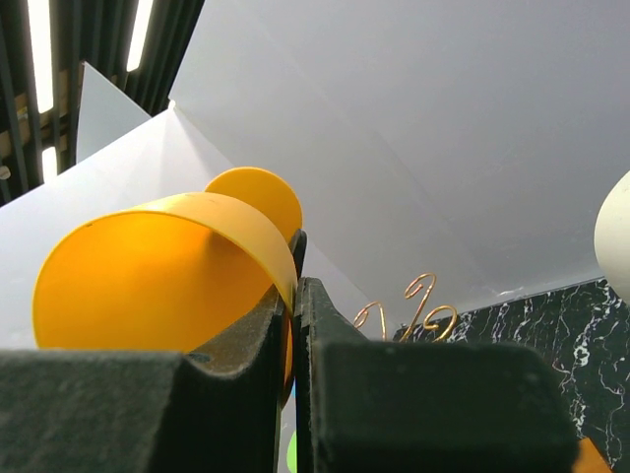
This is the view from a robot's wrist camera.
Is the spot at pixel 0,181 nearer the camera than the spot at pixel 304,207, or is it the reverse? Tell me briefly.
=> The spot at pixel 304,207 is nearer.
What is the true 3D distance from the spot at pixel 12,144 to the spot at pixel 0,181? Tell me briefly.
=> Roughly 1.2 feet in a straight line.
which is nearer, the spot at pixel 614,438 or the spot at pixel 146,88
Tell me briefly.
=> The spot at pixel 614,438, it seems.
